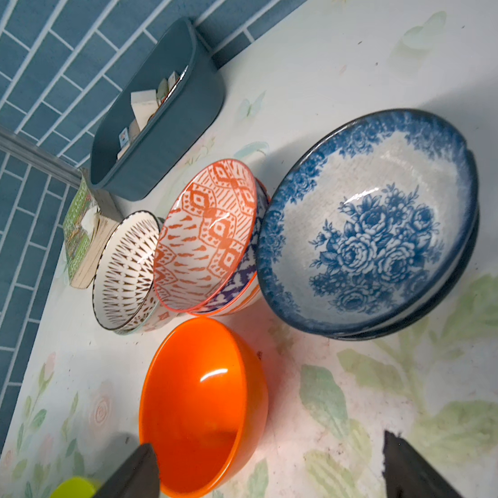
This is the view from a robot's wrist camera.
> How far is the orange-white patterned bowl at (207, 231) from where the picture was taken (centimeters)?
28.9 cm
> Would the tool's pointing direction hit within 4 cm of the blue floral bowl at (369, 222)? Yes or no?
no
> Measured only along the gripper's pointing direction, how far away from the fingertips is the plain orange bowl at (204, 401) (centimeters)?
12.8 cm
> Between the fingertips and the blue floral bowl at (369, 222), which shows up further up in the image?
the blue floral bowl at (369, 222)
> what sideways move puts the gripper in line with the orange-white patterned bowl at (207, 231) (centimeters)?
5.6 cm to the left
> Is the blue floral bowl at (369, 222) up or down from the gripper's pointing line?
up
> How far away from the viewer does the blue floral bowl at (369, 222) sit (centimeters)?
20.2 cm
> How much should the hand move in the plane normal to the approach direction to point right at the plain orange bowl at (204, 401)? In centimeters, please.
5.3 cm to the left / 11.7 cm down
